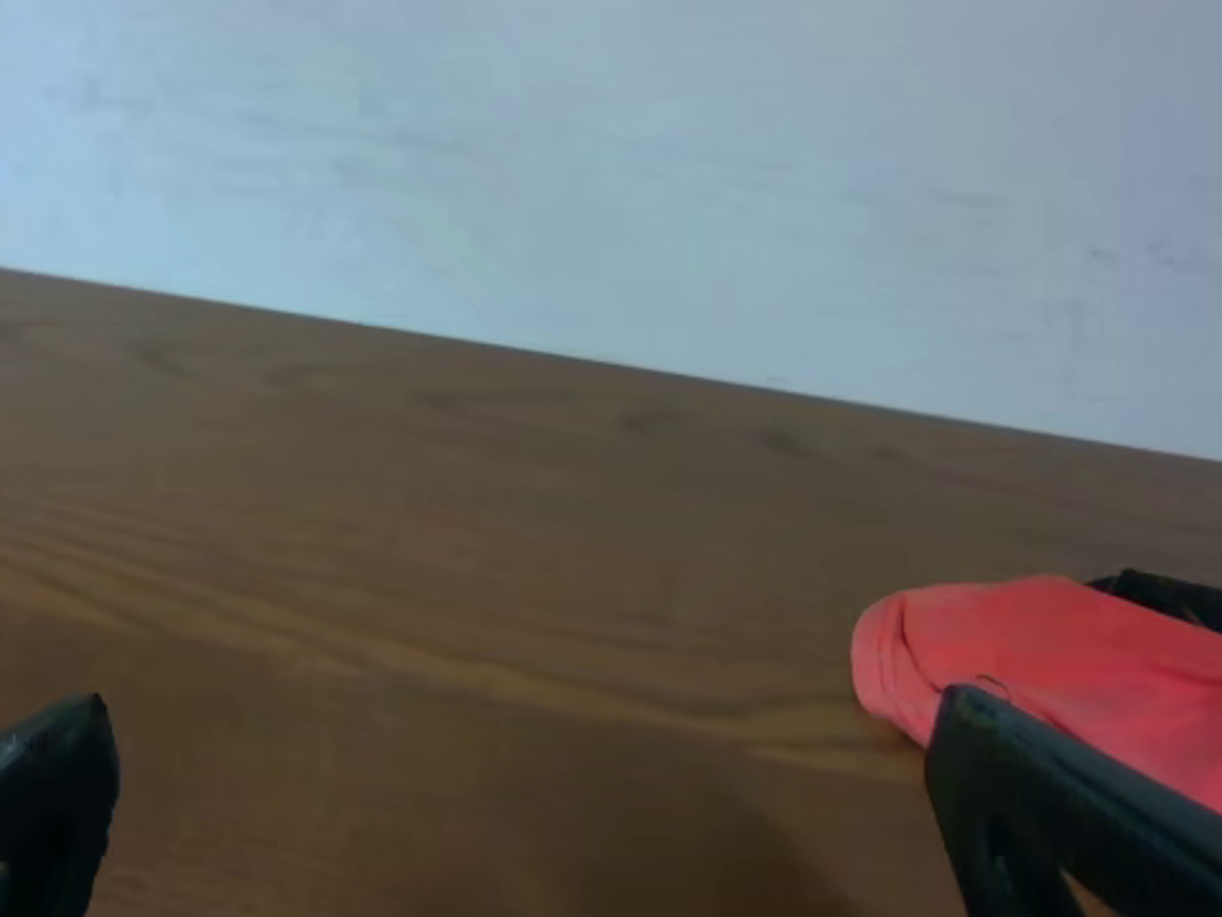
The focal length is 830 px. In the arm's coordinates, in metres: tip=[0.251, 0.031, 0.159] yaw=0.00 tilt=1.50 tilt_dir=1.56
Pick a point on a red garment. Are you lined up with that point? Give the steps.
Red garment: at (1192, 704)
Where the gripper would land, going straight down: below the image
Gap right in the image ≈ 0.266 m
Gap up in the image ≈ 0.162 m
Image right, in the arm's axes = (cos(yaw), sin(yaw)) = (cos(0.00), sin(0.00)) = (1.000, 0.000)
Image up, in the arm's axes = (-sin(yaw), cos(yaw)) = (0.000, 1.000)
Move = gap right × image right + gap up × image up = 0.266 × (1.000, 0.000) + 0.162 × (0.000, 1.000) = (0.266, 0.162) m
Goal = tip + move = (0.251, 0.031) + (0.266, 0.162) = (0.517, 0.193) m
Length of the move = √(0.266² + 0.162²) = 0.311 m
Lined up (within 0.02 m)? 0.311 ≥ 0.02, so no
